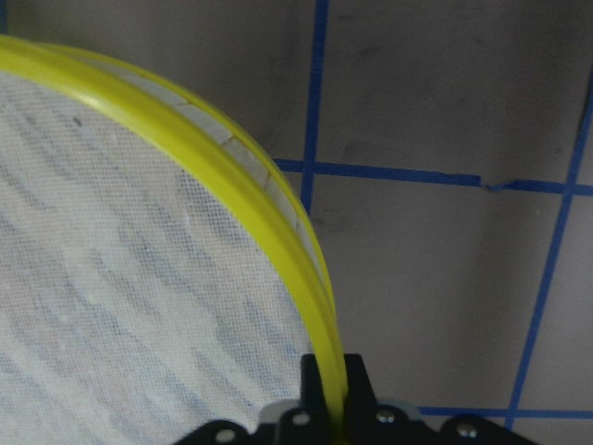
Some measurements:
the depth at the surface at column 468, row 379?
A. 64.8 centimetres
B. 96.8 centimetres
C. 144.6 centimetres
D. 43.3 centimetres

D.

Need to know if the surface at column 170, row 403 is further from the camera than the surface at column 127, row 34.
A. Yes
B. No

B.

what is distance of the surface at column 294, row 154 to the camera
A. 36.1 centimetres
B. 72.7 centimetres

A.

Estimate how far from the lens the surface at column 388, row 78 is.
A. 133.6 centimetres
B. 35.0 centimetres
C. 68.3 centimetres
D. 261.3 centimetres

B.

Based on this photo, what's the distance between the surface at column 442, row 205 and the surface at column 468, row 379?
A. 18.6 centimetres
B. 31.7 centimetres
C. 53.8 centimetres

A.

What's the camera's distance to the surface at column 456, row 27?
A. 55.4 centimetres
B. 89.6 centimetres
C. 34.2 centimetres
D. 145.0 centimetres

C.

What's the camera's distance to the surface at column 442, row 205?
A. 22.2 centimetres
B. 38.2 centimetres

B.

